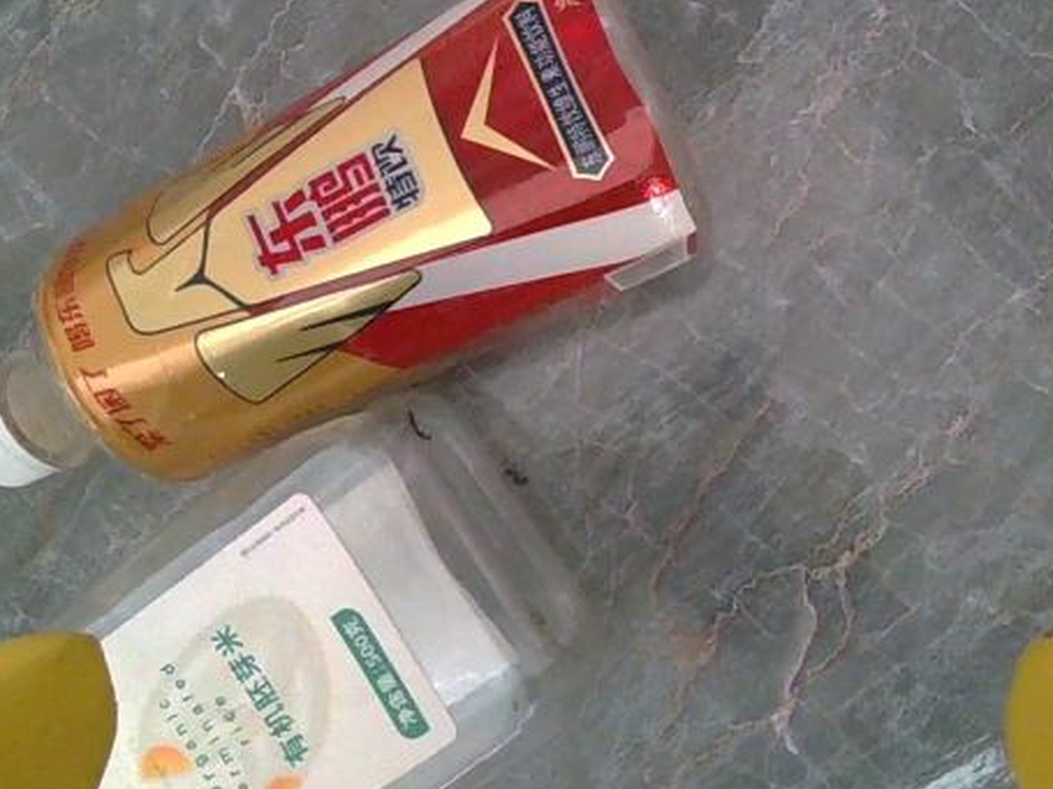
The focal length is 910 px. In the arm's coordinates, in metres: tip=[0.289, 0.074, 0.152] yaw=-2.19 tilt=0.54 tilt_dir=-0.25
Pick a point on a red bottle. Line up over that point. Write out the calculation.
Red bottle: at (341, 230)
Going straight down, the gripper lands at: (677, 502)
Error right in the image: about -0.059 m
Error up in the image: about 0.061 m
Image right, in the arm's axes = (cos(yaw), sin(yaw)) = (cos(-2.19), sin(-2.19)) = (-0.580, -0.814)
Image up, in the arm's axes = (-sin(yaw), cos(yaw)) = (0.814, -0.580)
Move = error right * image right + error up * image up = -0.059 * (-0.580, -0.814) + 0.061 * (0.814, -0.580) = (0.084, 0.013) m
Goal = tip + move = (0.289, 0.074) + (0.084, 0.013) = (0.373, 0.087) m
Distance to move = sqrt(0.084^2 + 0.013^2) = 0.085 m
Lined up before moving (within 0.02 m)? 0.085 >= 0.02, so no
